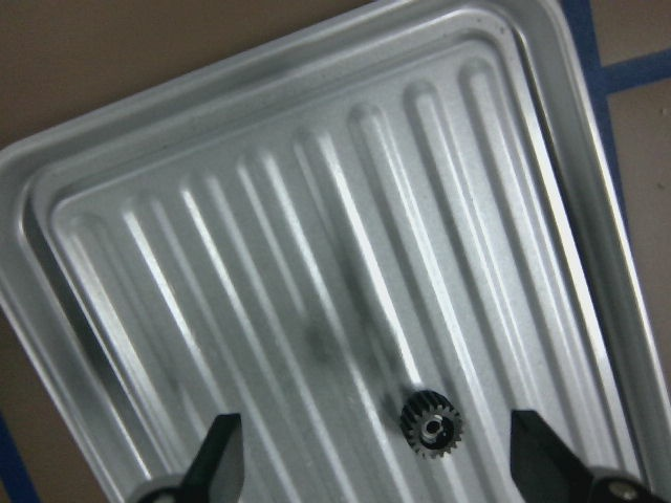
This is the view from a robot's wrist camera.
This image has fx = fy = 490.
the metal tray at (209, 315) L/R = Left
fingertips to the metal tray at (209, 315) along approach axis = 2.1 cm
the metal tray at (209, 315) above/below tool axis (wrist cam) = Up 3.2 cm
